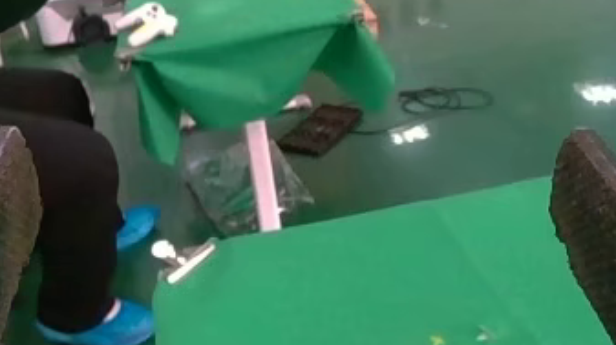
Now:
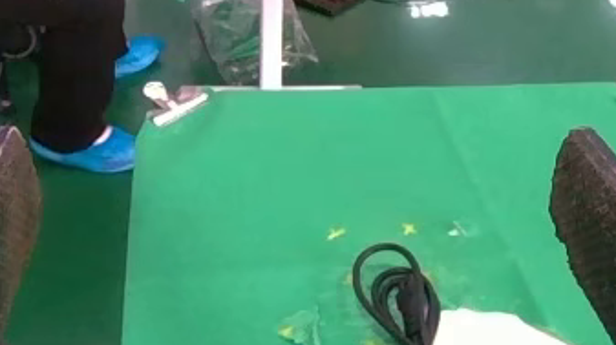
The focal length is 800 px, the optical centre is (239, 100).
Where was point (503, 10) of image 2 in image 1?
[482, 121]
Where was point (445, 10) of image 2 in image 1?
[425, 131]
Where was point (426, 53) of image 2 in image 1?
[416, 176]
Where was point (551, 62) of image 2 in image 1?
[540, 163]
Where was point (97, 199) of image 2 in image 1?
out of view
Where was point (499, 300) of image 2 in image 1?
out of view
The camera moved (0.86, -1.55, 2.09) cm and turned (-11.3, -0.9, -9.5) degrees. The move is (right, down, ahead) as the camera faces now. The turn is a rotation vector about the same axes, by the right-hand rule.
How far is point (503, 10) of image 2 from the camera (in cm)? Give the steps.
Match in image 1: (482, 121)
Lens distortion: small
Without the rotation = (482, 121) rotated by (11.3, 0.9, 9.5) degrees = (504, 4)
Parallax in y = 4 - 10 = -6 px, too small to triangulate
Depth: about 248.1 cm
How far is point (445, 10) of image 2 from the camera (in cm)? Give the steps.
Match in image 1: (425, 131)
Lens distortion: small
Without the rotation = (425, 131) rotated by (11.3, 0.9, 9.5) degrees = (445, 5)
Parallax in y = 5 - 10 = -5 px, too small to triangulate
Depth: about 248.9 cm
